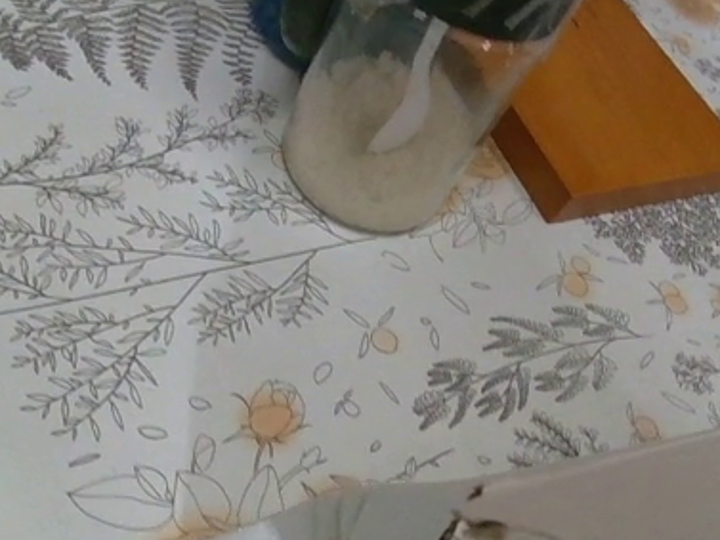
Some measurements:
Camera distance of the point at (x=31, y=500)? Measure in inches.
6.9 in
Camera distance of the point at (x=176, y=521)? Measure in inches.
7.3 in
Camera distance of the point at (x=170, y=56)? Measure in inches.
11.1 in
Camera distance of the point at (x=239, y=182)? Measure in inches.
10.2 in
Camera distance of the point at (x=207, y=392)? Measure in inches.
8.2 in
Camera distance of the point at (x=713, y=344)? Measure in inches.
11.7 in
